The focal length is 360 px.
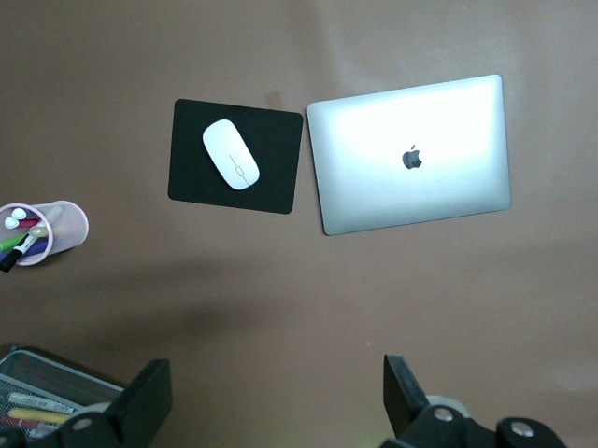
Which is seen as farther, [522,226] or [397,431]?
[522,226]

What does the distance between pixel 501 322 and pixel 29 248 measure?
755 millimetres

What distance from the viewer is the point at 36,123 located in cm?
58.4

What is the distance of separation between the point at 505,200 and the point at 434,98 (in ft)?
0.66

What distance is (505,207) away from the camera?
582 millimetres

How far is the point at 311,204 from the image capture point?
59.2 cm

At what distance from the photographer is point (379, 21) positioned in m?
0.55

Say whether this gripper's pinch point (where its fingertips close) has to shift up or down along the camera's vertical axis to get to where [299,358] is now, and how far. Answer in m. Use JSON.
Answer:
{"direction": "down", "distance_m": 0.166}

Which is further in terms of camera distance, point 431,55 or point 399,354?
point 399,354

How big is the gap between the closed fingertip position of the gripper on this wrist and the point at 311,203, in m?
0.44

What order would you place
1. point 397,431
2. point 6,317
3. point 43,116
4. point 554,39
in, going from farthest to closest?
point 6,317 > point 43,116 > point 554,39 > point 397,431

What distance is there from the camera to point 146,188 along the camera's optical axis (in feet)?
1.95

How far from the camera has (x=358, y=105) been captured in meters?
0.56

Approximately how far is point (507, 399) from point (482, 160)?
1.379 ft

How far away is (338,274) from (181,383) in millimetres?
342

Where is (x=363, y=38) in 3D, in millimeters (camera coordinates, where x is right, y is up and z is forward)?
(96, 292, 555)

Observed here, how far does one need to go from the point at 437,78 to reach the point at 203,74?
36.7 centimetres

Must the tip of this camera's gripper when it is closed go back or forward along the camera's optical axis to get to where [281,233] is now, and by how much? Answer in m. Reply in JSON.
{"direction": "forward", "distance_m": 0.436}

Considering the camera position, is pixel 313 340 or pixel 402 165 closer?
pixel 402 165

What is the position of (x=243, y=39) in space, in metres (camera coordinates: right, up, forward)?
(-0.091, 0.293, 0.559)

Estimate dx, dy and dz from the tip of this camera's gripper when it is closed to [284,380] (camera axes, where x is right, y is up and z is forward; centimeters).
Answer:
(-2.0, -20.7, 47.3)

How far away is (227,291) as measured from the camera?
2.024 feet

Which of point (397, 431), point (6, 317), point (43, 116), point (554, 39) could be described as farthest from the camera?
point (6, 317)

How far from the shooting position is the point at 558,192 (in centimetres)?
58.0

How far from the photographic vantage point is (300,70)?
22.19 inches

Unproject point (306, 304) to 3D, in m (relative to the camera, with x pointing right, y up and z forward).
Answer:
(0.007, -0.131, 0.617)

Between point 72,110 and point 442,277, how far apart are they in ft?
2.18
